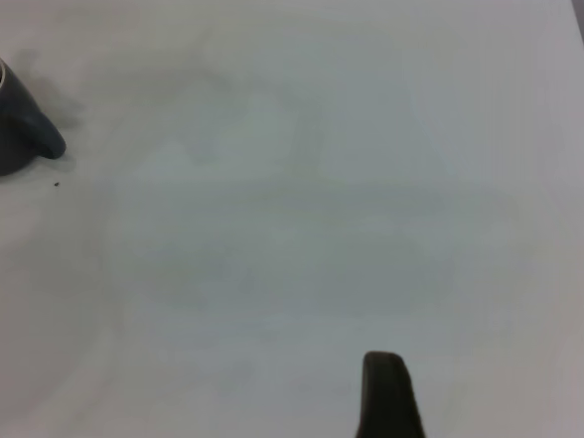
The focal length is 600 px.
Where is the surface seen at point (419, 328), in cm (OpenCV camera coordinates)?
(10.3, 8.9, 49.2)

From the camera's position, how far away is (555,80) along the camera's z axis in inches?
24.74

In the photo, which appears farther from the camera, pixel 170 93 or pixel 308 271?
pixel 170 93

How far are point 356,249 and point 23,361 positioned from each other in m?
0.286

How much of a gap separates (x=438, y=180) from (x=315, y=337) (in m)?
0.193

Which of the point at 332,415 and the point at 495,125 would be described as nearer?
the point at 332,415

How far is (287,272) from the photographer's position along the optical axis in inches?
20.31

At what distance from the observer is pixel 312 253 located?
1.723 ft

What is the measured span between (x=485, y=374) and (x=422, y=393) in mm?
52

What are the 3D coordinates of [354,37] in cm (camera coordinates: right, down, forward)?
(6.6, -19.5, 65.7)

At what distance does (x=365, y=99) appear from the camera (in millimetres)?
613

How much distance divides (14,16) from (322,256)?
1.452 ft

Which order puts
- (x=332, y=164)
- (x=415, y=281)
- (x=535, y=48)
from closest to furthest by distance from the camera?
(x=415, y=281)
(x=332, y=164)
(x=535, y=48)

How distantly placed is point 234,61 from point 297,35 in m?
0.076

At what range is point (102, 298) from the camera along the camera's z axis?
50.1cm

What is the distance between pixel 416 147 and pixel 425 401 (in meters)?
0.241

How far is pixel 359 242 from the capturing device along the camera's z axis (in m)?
0.531

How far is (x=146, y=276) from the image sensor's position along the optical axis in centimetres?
51.2

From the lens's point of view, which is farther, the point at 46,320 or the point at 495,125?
the point at 495,125

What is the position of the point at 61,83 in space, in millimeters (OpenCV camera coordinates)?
(-236, -138, 619)

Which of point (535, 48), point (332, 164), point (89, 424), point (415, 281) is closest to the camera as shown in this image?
point (89, 424)

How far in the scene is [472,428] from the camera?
17.87 inches

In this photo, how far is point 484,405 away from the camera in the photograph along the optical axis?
1.516ft
